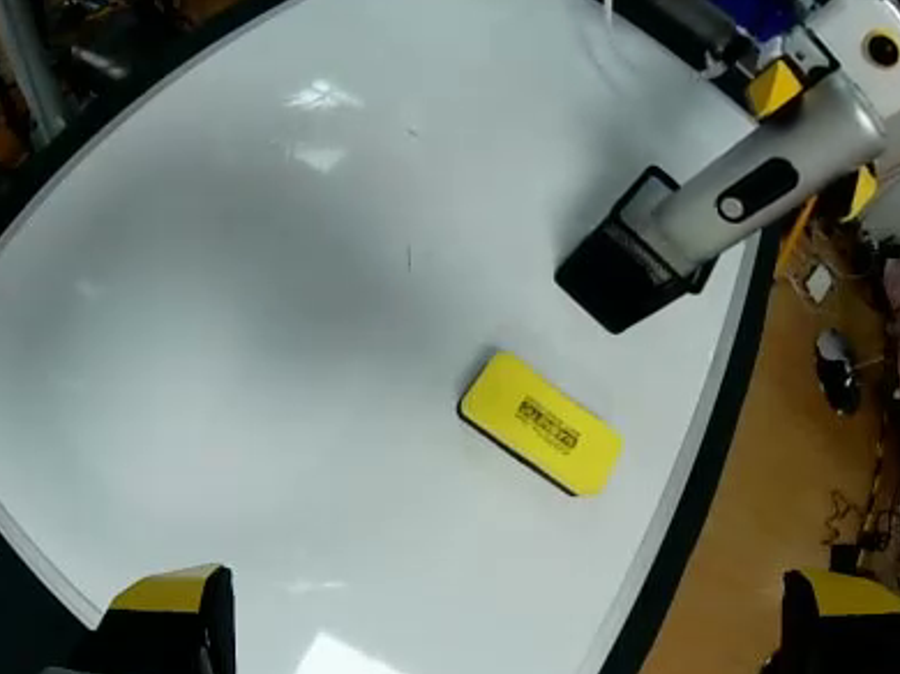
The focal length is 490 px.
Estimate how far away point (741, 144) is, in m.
0.231
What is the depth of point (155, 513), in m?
0.235
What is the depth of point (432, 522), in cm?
29.6
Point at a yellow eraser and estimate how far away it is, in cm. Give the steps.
Pixel: (508, 402)
Edge pixels: (478, 379), (609, 477)
Span in pixels = √((609 − 478)² + (477 − 379)²) = 164 px
True span ≈ 10.9 cm
Depth = focal length × true span ÷ span in pixels = 490 × 10.9 ÷ 164 = 32.6 cm
